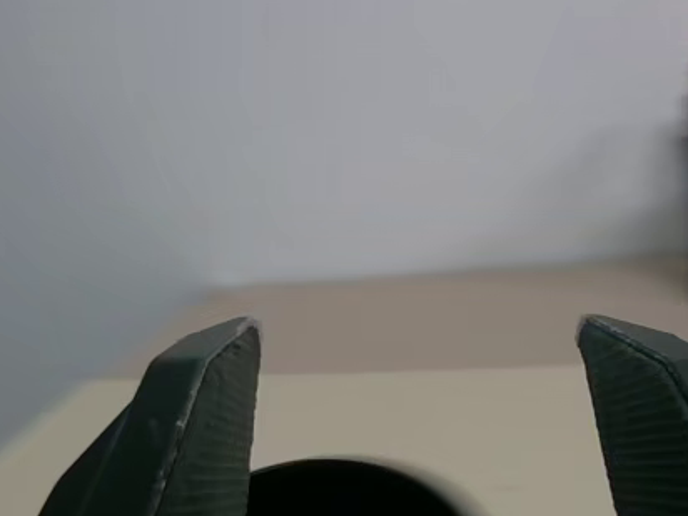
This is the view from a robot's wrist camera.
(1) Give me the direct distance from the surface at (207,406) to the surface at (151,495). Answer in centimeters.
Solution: Roughly 1.5cm.
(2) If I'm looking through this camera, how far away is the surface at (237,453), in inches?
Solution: Roughly 3.3in.
